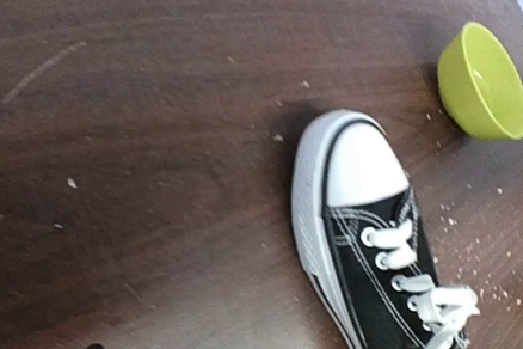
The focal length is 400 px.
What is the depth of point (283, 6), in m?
0.275
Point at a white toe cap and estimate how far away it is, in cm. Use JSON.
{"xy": [364, 170], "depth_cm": 21.5}
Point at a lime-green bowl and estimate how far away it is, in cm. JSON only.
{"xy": [465, 67], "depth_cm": 28.7}
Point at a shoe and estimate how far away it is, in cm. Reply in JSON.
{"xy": [358, 228], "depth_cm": 20.4}
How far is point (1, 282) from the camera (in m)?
0.151
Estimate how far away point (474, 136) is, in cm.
32.3
